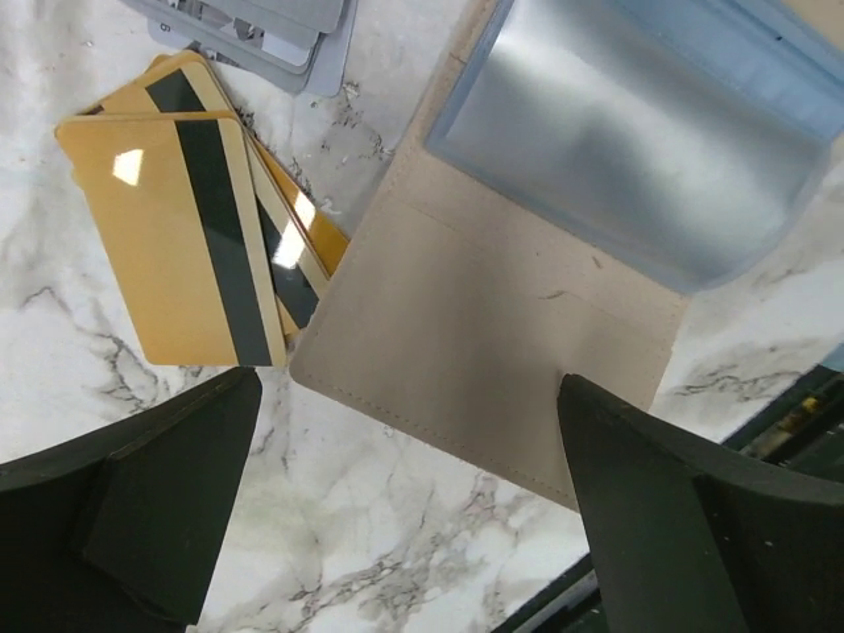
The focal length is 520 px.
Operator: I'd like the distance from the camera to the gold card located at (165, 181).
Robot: Roughly 15.5 cm
